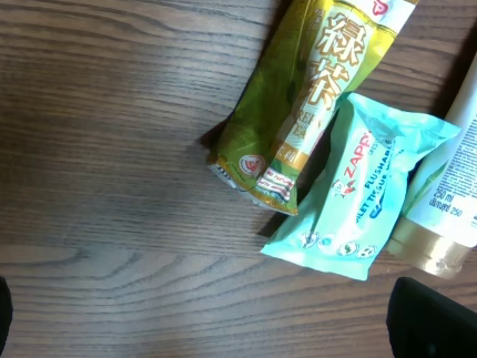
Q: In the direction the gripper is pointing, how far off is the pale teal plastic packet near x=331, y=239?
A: Roughly 11.7 centimeters
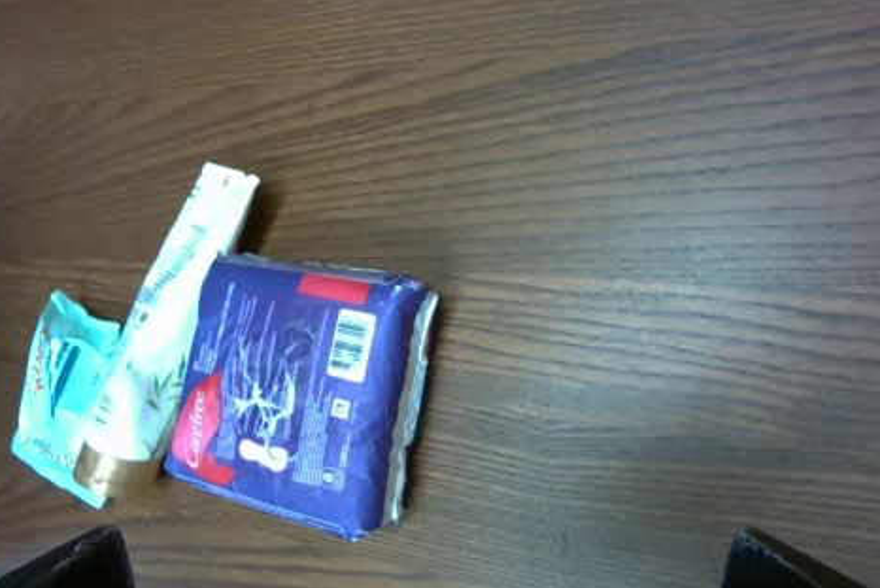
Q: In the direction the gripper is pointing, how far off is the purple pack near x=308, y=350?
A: Roughly 19.7 centimeters
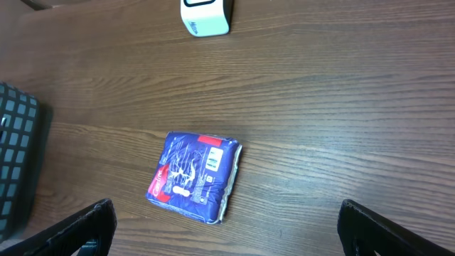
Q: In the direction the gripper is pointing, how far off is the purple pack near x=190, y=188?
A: Roughly 19.8 centimeters
